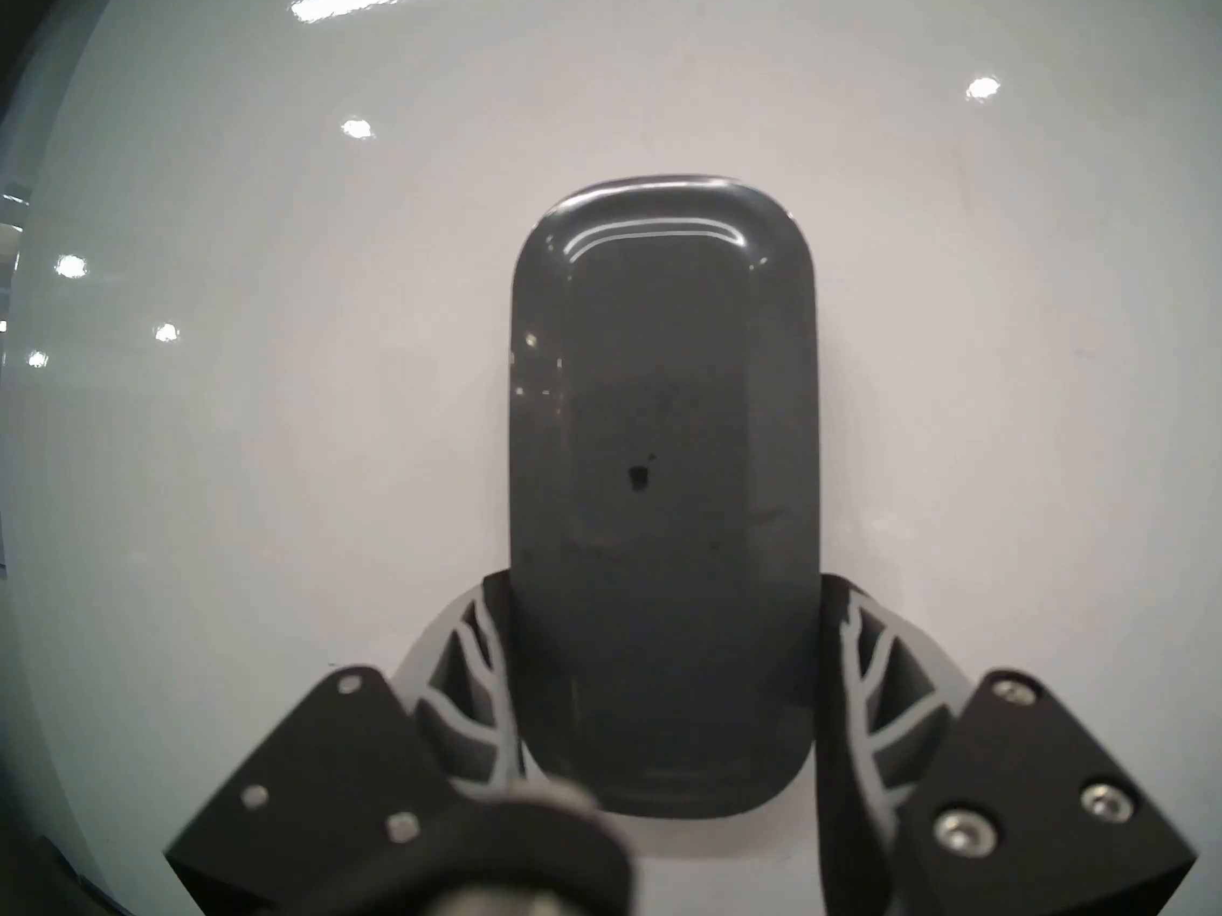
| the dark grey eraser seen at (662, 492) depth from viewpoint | 95 mm. |
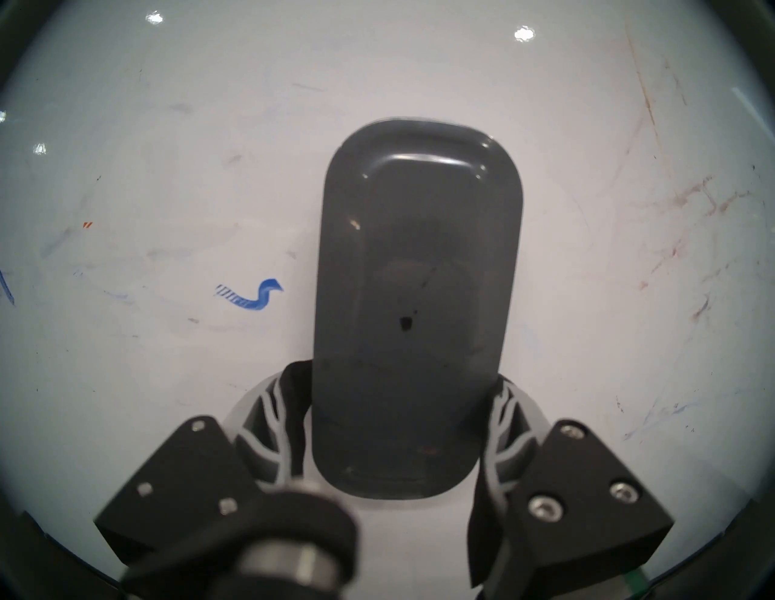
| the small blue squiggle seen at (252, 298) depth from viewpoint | 102 mm. |
